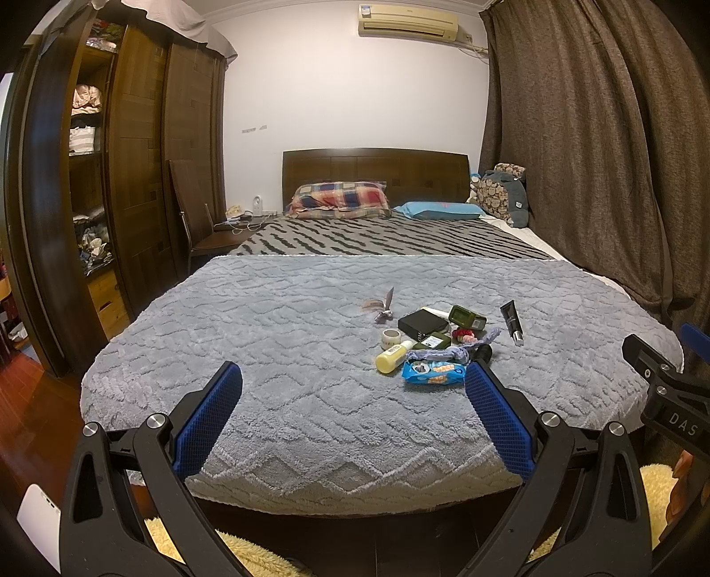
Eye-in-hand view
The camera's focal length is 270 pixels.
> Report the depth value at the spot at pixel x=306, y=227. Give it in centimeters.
154 centimetres.
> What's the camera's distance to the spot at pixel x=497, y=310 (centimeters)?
It's roughly 56 centimetres from the lens.
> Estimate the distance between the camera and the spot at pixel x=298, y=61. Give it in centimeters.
165 centimetres or so.
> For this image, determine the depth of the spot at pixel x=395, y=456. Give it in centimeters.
The depth is 29 centimetres.
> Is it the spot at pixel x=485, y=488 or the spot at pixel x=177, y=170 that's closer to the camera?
It's the spot at pixel x=485, y=488.
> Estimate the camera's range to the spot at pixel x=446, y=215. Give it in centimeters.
Roughly 169 centimetres from the viewpoint.
